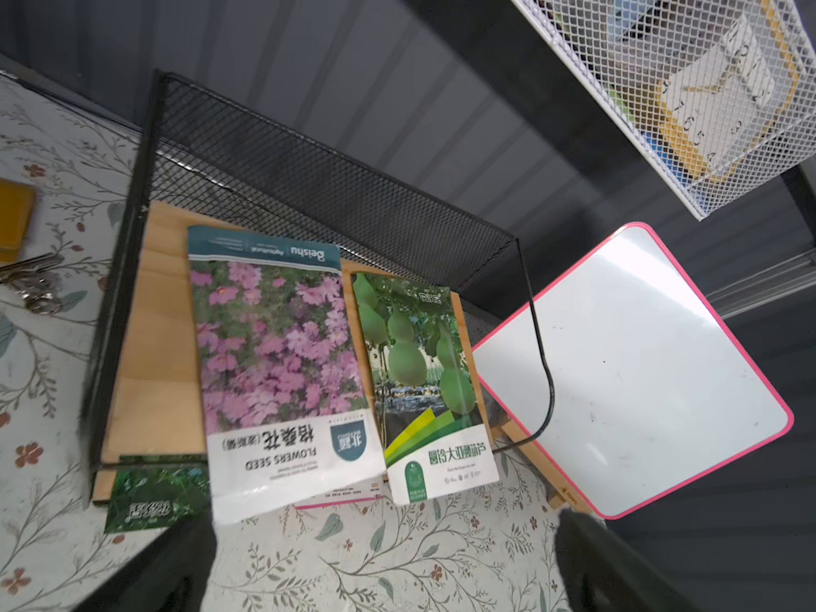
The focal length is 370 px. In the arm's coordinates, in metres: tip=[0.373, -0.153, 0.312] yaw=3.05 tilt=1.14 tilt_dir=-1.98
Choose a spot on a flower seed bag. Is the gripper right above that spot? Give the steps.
Flower seed bag: pixel (276, 361)
Where the gripper would land: (175, 563)
Error right in the image ≈ 0.003 m
Error up in the image ≈ 0.100 m
Image right, in the arm's axes = (cos(yaw), sin(yaw)) = (cos(3.05), sin(3.05)) = (-0.996, 0.091)
Image up, in the arm's axes = (-sin(yaw), cos(yaw)) = (-0.091, -0.996)
Move = error right × image right + error up × image up = 0.003 × (-0.996, 0.091) + 0.100 × (-0.091, -0.996) = (-0.012, -0.099) m
Target = tip + move = (0.373, -0.153) + (-0.012, -0.099) = (0.361, -0.252) m
Distance to move = √((-0.012)² + (-0.099)²) = 0.100 m
Lined up (within 0.02 m)? 0.100 ≥ 0.02, so no
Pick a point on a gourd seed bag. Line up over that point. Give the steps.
Gourd seed bag: pixel (422, 372)
Where the gripper would land: (175, 563)
Error right in the image ≈ 0.131 m
Error up in the image ≈ 0.129 m
Image right, in the arm's axes = (cos(yaw), sin(yaw)) = (cos(3.05), sin(3.05)) = (-0.996, 0.091)
Image up, in the arm's axes = (-sin(yaw), cos(yaw)) = (-0.091, -0.996)
Move = error right × image right + error up × image up = 0.131 × (-0.996, 0.091) + 0.129 × (-0.091, -0.996) = (-0.142, -0.117) m
Target = tip + move = (0.373, -0.153) + (-0.142, -0.117) = (0.231, -0.270) m
Distance to move = √((-0.142)² + (-0.117)²) = 0.184 m
Lined up before moving (within 0.02 m)? 0.184 ≥ 0.02, so no
